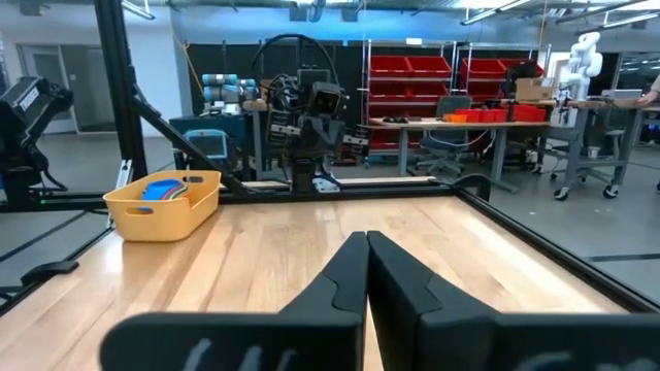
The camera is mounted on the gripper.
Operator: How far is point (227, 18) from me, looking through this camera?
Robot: about 4.67 m
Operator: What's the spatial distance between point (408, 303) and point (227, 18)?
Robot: about 5.41 m
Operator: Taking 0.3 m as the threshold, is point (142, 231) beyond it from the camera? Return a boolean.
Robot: true
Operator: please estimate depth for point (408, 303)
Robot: about 0.06 m
